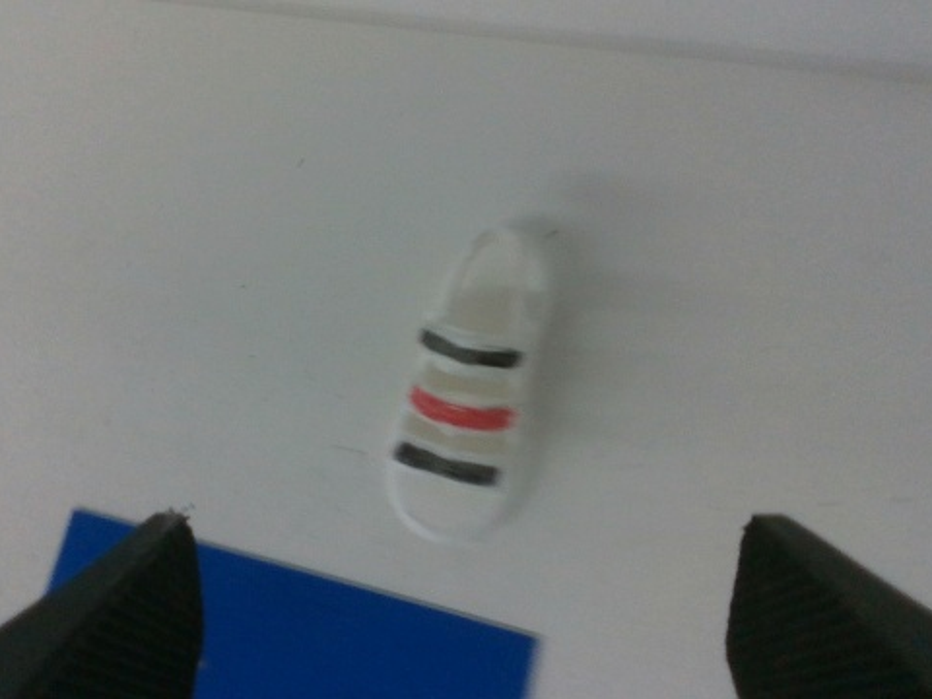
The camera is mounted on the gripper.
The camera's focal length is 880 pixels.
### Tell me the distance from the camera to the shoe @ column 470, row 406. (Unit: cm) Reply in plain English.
Seen from the camera, the shoe @ column 470, row 406 lies at a depth of 33.6 cm.

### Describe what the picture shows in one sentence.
A small white shoe with two black stripes and one red stripe lies on a white surface, with a flat blue item at the lower left and dark gripper fingers at the bottom corners.

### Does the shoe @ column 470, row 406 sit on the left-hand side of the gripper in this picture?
nope

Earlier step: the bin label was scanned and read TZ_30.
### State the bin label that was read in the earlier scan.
TZ_30

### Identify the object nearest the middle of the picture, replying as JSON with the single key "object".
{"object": "shoe"}

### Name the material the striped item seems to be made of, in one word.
plastic

